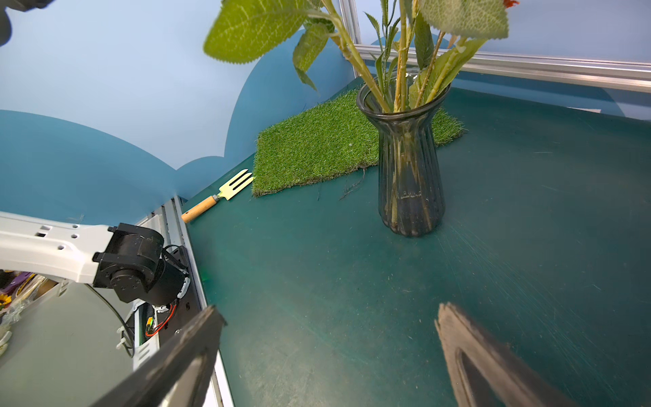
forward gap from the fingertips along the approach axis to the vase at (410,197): 22.7 centimetres
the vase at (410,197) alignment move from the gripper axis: 11.9 centimetres right / 5.8 centimetres down
